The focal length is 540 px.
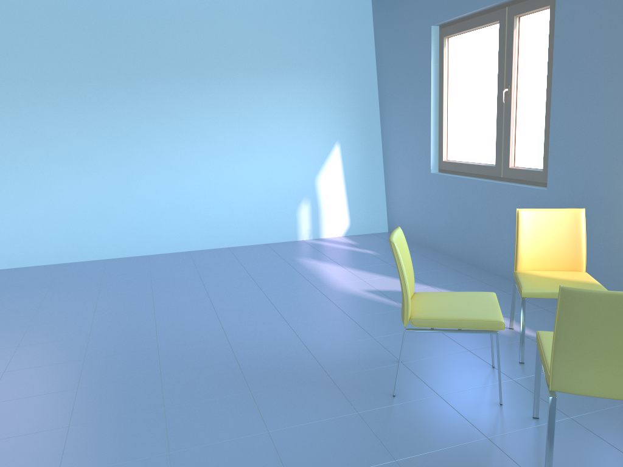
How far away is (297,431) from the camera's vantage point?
2159 millimetres

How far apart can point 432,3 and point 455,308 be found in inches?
126

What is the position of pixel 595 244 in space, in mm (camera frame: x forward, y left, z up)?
(3186, -1676, -66)

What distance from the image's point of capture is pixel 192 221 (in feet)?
17.5

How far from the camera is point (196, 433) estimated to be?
2177 millimetres

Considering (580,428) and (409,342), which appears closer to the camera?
(580,428)

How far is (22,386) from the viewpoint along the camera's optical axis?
104 inches

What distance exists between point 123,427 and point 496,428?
1516 mm

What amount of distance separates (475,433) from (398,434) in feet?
0.97

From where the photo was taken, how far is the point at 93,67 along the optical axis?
4941 mm

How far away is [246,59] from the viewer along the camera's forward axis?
5.35 meters

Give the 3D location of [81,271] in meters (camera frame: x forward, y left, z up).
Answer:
(4.78, 2.03, -0.34)

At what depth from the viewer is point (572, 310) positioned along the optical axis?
1.62 meters

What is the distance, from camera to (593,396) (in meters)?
1.68

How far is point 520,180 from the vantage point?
3867 millimetres

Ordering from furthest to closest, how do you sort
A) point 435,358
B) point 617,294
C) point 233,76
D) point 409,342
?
1. point 233,76
2. point 409,342
3. point 435,358
4. point 617,294

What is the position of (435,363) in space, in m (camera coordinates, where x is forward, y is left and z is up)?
(2.70, -0.62, -0.65)

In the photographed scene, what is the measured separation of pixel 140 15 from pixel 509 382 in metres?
4.50

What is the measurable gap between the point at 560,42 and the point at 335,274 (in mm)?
2259

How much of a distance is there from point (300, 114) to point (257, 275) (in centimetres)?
197

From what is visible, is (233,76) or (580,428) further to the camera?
(233,76)

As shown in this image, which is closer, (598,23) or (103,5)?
(598,23)

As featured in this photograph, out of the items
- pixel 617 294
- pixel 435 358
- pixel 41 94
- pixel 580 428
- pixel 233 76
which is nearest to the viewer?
pixel 617 294
